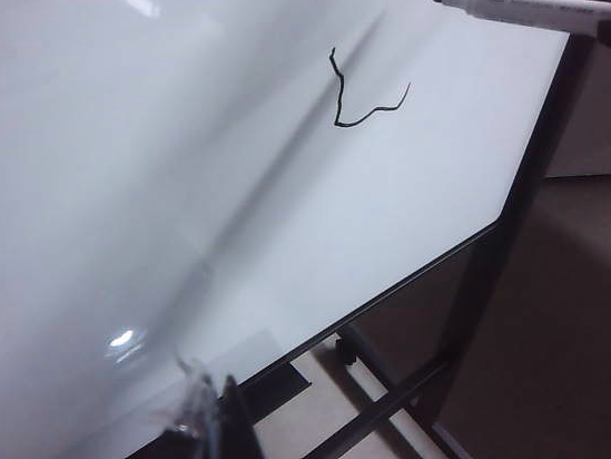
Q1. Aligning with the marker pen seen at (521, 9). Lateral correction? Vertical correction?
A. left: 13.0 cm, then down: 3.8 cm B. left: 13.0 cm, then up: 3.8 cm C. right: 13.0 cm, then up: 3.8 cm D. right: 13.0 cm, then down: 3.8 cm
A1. C.

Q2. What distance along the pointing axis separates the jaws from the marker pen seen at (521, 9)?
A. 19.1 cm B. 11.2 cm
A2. A.

